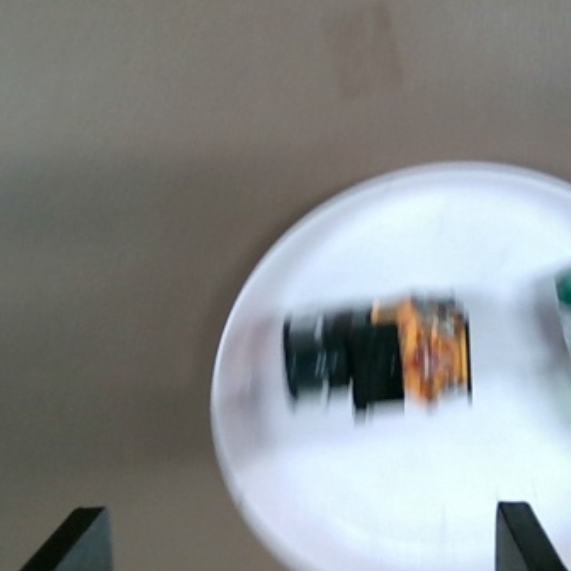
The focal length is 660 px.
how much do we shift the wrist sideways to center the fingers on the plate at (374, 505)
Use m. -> Probably 0.02 m to the right.
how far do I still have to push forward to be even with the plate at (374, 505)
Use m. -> About 0.11 m along the axis.
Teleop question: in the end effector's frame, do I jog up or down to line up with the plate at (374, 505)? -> Go down.
